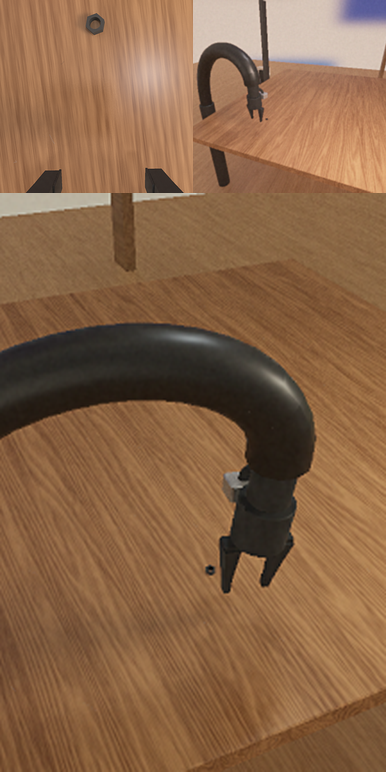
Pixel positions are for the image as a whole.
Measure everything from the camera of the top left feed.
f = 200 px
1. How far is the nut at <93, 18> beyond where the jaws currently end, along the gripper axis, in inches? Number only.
2.5
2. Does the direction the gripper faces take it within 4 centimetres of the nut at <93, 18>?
No
